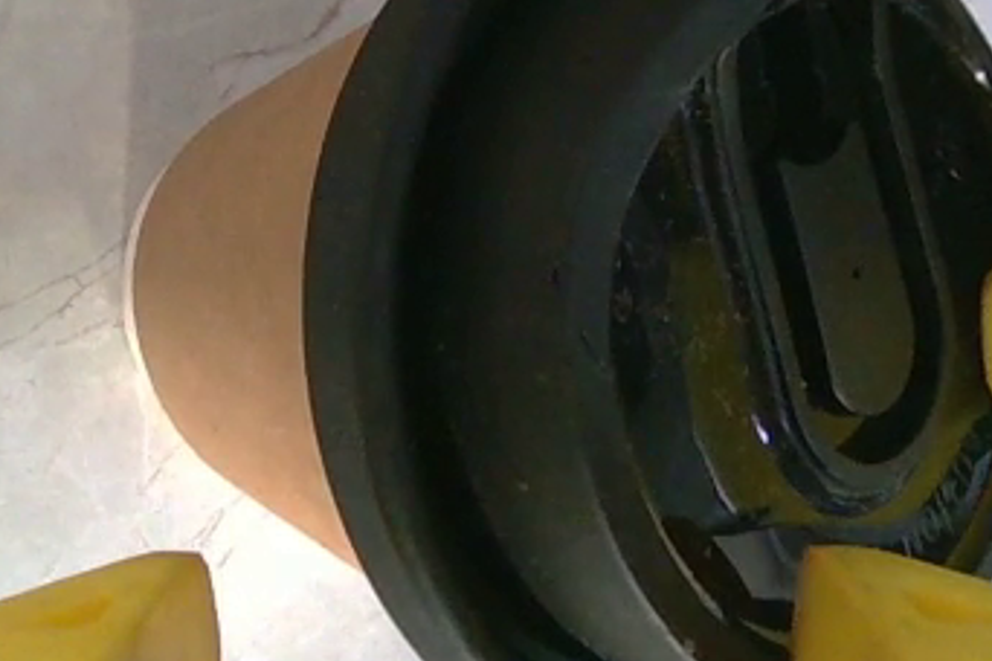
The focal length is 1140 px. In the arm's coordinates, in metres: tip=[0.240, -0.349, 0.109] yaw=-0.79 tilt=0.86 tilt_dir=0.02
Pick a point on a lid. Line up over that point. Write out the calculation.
Lid: at (685, 291)
Spot straight below the gripper: (501, 611)
Gap right in the image ≈ 0.009 m
Gap up in the image ≈ 0.026 m
Image right, in the arm's axes = (cos(yaw), sin(yaw)) = (cos(-0.79), sin(-0.79)) = (0.704, -0.710)
Image up, in the arm's axes = (-sin(yaw), cos(yaw)) = (0.710, 0.704)
Move = gap right * image right + gap up * image up = 0.009 * (0.704, -0.710) + 0.026 * (0.710, 0.704) = (0.025, 0.012) m
Target = tip + move = (0.240, -0.349) + (0.025, 0.012) = (0.265, -0.337) m
Distance to move = sqrt(0.025^2 + 0.012^2) = 0.028 m
Lined up before the move (within 0.02 m)? 0.028 >= 0.02, so no
